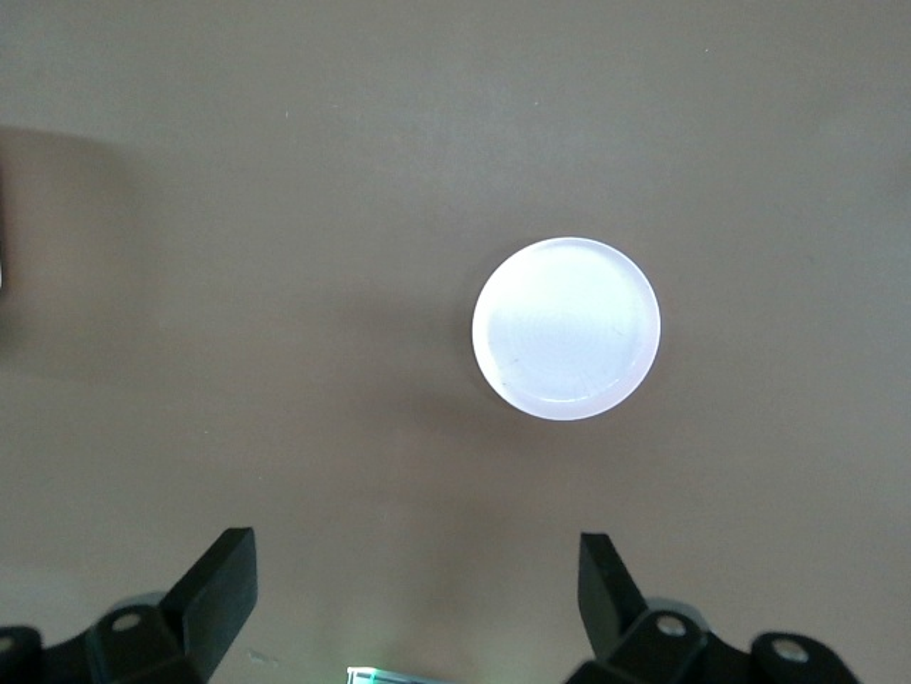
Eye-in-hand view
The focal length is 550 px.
How far are the fingers' ends from the white plate at column 567, row 319? Roughly is fine. 42 cm.
